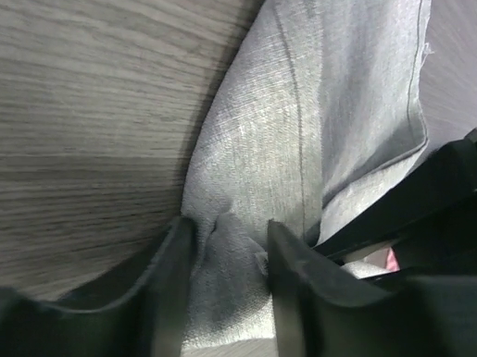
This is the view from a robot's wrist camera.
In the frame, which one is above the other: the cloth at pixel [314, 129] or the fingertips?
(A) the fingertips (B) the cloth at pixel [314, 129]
(B)
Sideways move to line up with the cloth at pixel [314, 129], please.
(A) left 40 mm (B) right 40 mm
(B)
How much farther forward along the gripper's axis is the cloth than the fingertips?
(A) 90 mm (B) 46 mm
(B)
